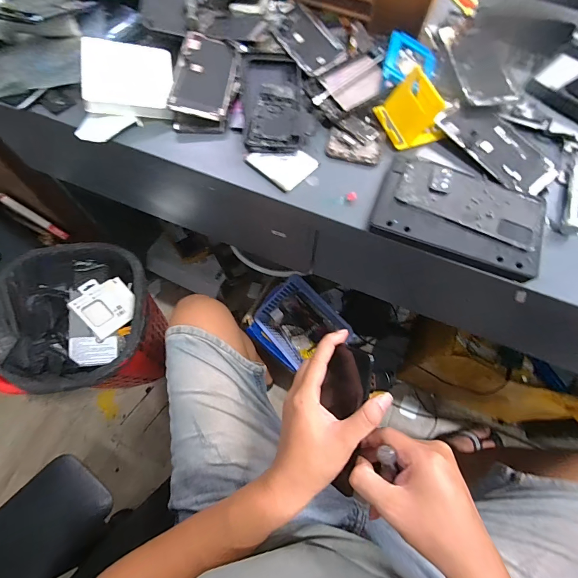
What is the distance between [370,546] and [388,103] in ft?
1.81

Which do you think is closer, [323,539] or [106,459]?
[323,539]

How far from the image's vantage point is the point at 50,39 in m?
0.46

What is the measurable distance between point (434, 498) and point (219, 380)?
12.65 inches

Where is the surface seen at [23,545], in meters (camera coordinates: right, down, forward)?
(-0.276, 0.267, 0.343)

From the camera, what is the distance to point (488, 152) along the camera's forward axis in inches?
15.94

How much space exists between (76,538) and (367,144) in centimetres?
56.0

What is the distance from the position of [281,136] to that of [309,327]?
0.54 m

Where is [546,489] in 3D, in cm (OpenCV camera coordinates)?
(36.3, 28.3, 46.5)

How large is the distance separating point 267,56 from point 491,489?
0.72 m

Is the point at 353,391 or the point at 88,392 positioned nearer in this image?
the point at 353,391

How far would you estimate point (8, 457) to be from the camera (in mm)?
940

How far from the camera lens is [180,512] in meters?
0.46

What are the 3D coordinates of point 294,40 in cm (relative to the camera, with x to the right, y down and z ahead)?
(0.8, -35.1, 46.7)

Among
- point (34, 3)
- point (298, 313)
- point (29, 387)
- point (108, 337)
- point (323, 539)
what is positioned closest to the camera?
point (323, 539)

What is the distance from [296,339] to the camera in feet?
2.83

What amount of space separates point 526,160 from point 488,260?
0.525 ft

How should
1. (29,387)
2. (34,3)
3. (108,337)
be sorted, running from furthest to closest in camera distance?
(108,337) > (29,387) > (34,3)

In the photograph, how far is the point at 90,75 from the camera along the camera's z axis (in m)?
0.40

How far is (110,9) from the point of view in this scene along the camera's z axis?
47.3cm

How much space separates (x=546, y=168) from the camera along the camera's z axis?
40.7 centimetres

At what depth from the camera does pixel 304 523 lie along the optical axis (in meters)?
0.42

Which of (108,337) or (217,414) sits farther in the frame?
(108,337)
